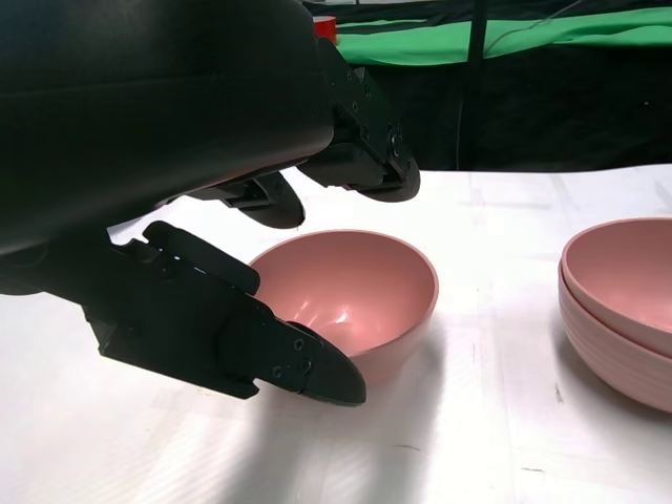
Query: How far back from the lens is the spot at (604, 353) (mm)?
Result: about 203 mm
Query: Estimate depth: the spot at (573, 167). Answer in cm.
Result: about 82.1 cm
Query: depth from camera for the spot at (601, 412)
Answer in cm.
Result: about 21.5 cm
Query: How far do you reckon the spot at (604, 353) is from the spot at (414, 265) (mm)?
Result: about 110 mm
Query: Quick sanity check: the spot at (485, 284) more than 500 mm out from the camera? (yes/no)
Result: no
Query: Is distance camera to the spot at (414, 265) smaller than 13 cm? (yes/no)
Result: no
